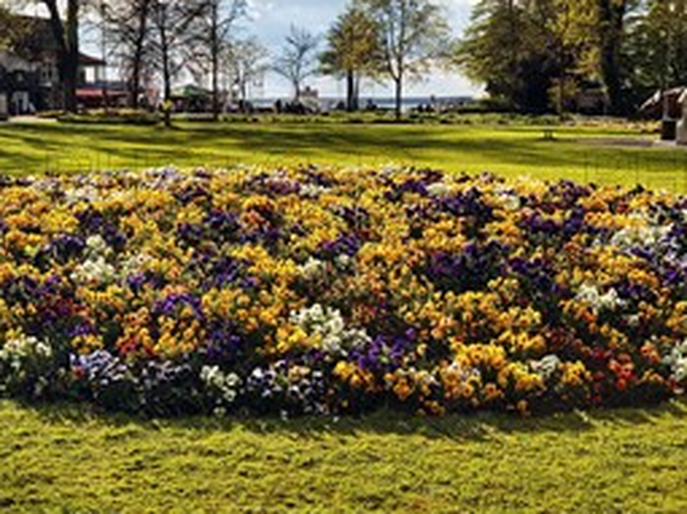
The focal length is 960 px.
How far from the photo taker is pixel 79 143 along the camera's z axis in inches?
1145

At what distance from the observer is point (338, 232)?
10.1 m

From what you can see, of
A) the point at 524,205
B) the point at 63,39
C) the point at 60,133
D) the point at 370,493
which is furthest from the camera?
the point at 63,39

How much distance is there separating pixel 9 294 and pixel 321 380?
327 cm

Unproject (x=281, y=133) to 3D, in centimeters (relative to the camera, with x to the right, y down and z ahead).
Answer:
(-266, -529, 4096)

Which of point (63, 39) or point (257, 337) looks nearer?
point (257, 337)

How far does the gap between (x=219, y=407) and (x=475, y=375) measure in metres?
1.76

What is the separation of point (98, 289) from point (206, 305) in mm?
1346

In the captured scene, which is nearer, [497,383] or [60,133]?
[497,383]

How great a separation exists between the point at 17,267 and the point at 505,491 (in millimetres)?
5538

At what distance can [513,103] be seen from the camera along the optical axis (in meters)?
79.0

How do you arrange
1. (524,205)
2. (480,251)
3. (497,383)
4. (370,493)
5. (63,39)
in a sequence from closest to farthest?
(370,493) < (497,383) < (480,251) < (524,205) < (63,39)

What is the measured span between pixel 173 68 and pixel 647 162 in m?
45.6

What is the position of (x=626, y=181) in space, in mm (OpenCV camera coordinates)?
(5279, -1413, 18205)

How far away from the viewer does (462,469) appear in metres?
5.56

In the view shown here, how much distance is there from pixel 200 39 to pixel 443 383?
5755 cm

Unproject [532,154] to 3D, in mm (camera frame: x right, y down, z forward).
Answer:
(5023, -2738, 25911)

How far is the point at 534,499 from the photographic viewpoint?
5174 millimetres

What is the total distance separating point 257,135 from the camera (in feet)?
125

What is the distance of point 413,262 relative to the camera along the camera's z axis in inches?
356

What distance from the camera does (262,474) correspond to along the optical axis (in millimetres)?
5422

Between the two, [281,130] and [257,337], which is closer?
[257,337]

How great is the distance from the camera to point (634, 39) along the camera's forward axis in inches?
2984
